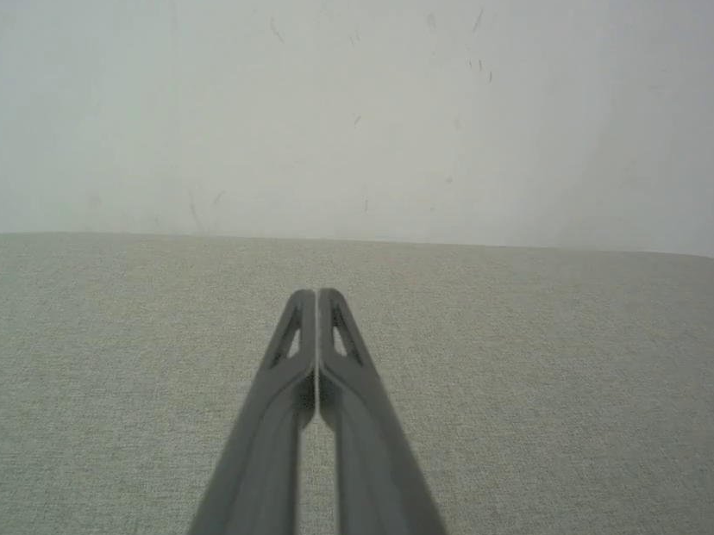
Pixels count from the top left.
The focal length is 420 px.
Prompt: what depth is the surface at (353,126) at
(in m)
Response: 0.600

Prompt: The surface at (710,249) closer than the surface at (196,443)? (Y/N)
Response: N

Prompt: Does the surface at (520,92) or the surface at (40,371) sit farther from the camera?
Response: surface at (520,92)

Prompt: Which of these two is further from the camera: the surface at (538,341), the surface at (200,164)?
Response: surface at (200,164)

